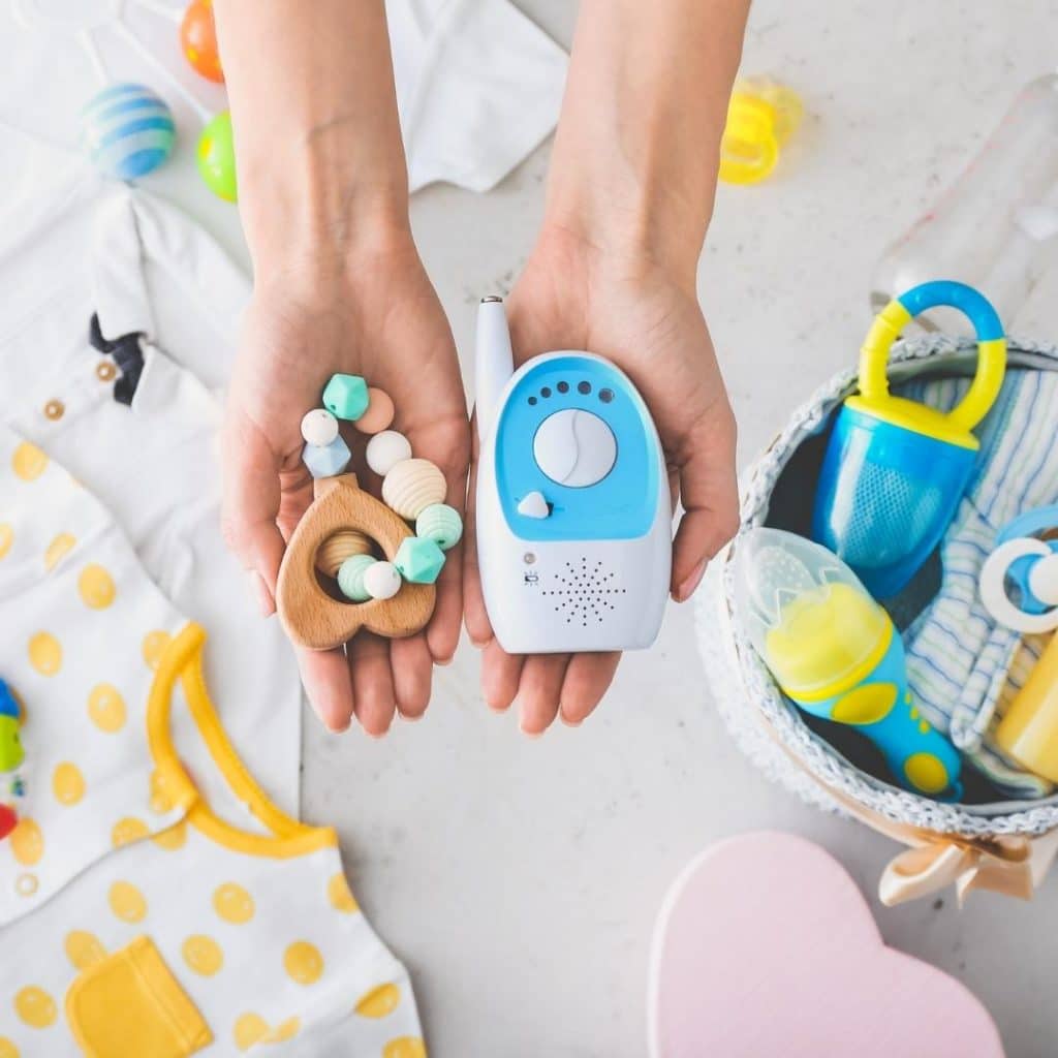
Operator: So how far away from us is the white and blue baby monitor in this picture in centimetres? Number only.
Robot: 71.3
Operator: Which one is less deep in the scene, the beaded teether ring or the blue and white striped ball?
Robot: beaded teether ring
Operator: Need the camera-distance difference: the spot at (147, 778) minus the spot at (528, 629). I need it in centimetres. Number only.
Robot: 22.1
